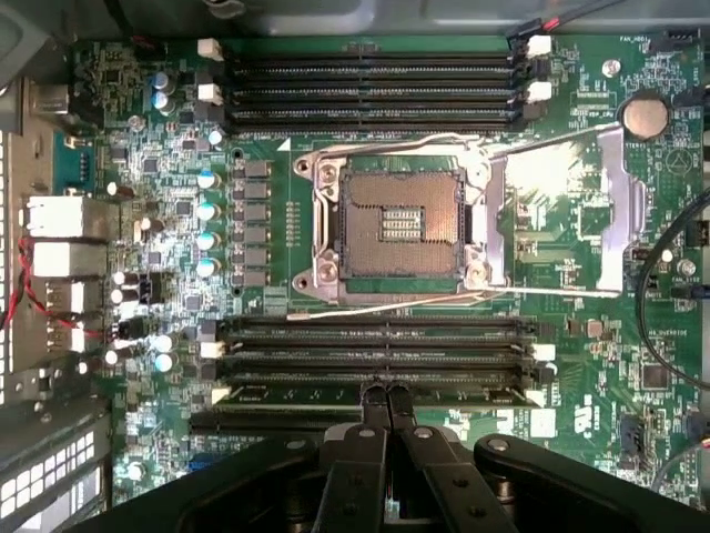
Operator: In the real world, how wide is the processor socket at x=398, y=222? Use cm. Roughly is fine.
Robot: 6 cm.
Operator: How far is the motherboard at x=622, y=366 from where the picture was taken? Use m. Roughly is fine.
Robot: 0.21 m.
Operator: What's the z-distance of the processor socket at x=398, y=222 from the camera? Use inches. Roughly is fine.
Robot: 8 in.
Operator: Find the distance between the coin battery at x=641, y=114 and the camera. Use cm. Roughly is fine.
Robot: 20 cm.
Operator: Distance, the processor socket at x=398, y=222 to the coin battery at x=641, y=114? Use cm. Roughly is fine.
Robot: 12 cm.
